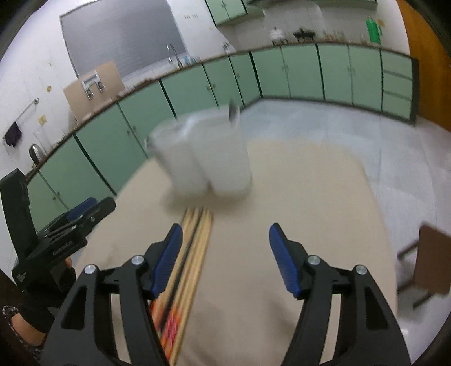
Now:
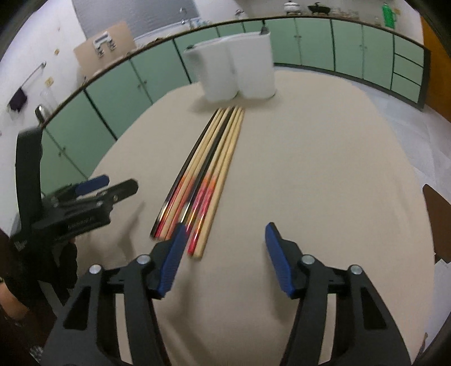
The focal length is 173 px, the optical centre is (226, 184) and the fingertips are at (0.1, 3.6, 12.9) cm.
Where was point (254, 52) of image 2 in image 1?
[220, 148]
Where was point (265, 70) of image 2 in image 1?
[236, 162]
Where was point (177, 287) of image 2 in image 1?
out of view
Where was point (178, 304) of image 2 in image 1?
out of view
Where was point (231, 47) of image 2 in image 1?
[194, 146]
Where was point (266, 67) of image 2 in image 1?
[236, 160]
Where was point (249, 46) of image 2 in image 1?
[214, 143]
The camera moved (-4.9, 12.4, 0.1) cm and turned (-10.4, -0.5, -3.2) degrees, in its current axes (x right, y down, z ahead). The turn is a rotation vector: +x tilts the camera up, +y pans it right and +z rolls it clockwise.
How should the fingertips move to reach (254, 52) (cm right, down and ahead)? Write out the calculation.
Same point in image 1: (220, 148)
Lens distortion: too large to triangulate
Depth ~ 21.3 cm
Right of the camera ~ 4.4 cm
Down from the camera ~ -20.9 cm
From the fingertips = (right, down, depth) - fingertips = (4.4, -20.9, 21.3) - (0.1, 3.6, 12.9) = (4.3, -24.5, 8.4) cm
Between the fingers? no
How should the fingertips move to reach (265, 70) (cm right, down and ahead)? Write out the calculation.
Same point in image 1: (236, 162)
Lens distortion: too large to triangulate
Depth ~ 24.1 cm
Right of the camera ~ 6.7 cm
Down from the camera ~ -19.3 cm
From the fingertips = (right, down, depth) - fingertips = (6.7, -19.3, 24.1) - (0.1, 3.6, 12.9) = (6.6, -22.9, 11.2) cm
Between the fingers? no
